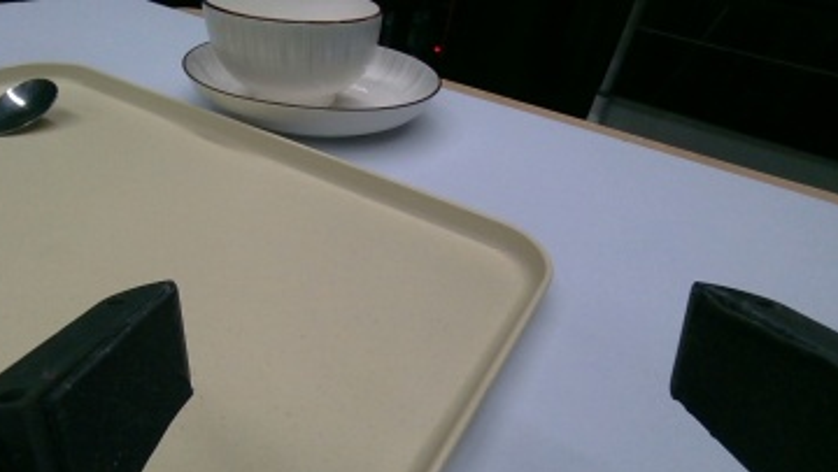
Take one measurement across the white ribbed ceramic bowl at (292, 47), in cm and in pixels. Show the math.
Physical size ≈ 9.7 cm
Edge pixels: (217, 53), (373, 53)
Apparent size = 373 - 217 = 156 px
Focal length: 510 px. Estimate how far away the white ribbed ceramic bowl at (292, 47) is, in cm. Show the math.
Depth = focal length * physical size / apparent size = 510 * 9.7 / 156 = 31.7 cm
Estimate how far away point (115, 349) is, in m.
0.067
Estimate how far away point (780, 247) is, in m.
0.286
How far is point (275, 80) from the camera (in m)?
0.310
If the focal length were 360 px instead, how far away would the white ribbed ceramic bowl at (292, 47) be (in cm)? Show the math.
Depth = focal length * physical size / apparent size = 360 * 9.7 / 156 = 22.4 cm
